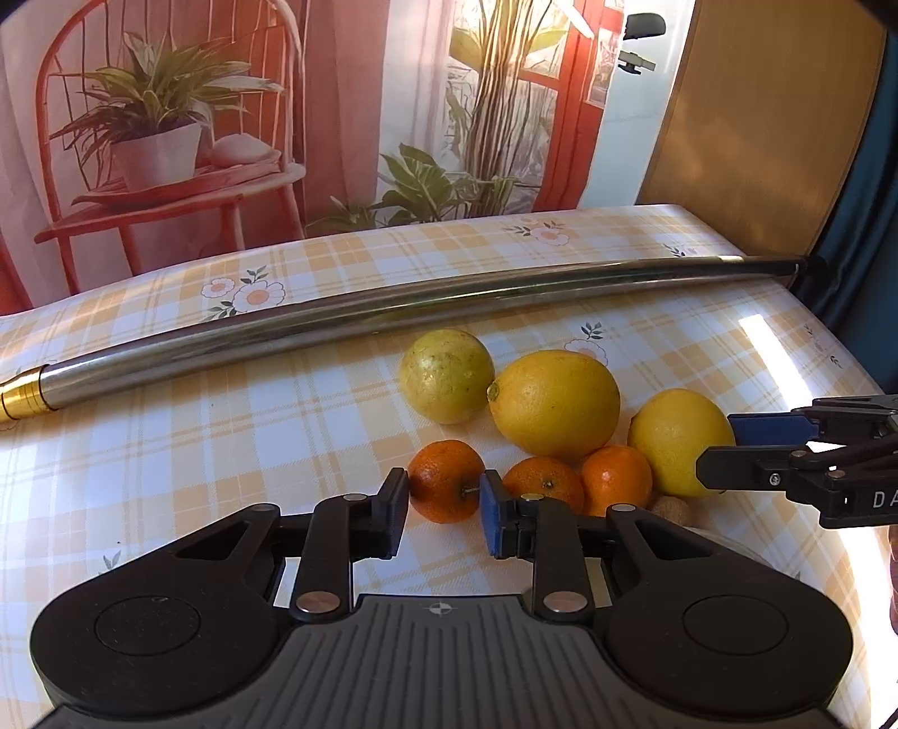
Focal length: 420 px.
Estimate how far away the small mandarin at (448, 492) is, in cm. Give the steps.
Actual span: about 3.1 cm
Edges: (443, 441), (452, 523)
Apparent span = sqrt((452 - 443)^2 + (523 - 441)^2) = 82 px
Distance from the camera = focal length * actual span / apparent span = 420 * 3.1 / 82 = 15.9 cm
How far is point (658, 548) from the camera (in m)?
0.080
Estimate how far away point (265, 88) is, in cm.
42.6
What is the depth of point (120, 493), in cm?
16.2
